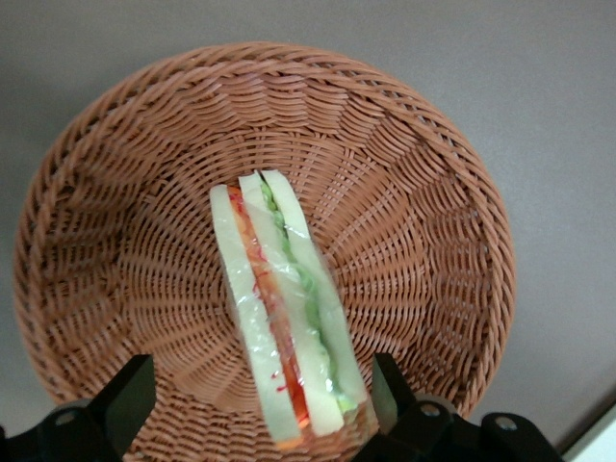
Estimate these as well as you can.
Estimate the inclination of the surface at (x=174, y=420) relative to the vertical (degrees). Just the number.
35
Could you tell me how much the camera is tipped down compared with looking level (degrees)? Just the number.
76
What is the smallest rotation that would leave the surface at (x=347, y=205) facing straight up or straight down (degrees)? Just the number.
0
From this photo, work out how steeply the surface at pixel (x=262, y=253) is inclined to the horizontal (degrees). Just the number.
50
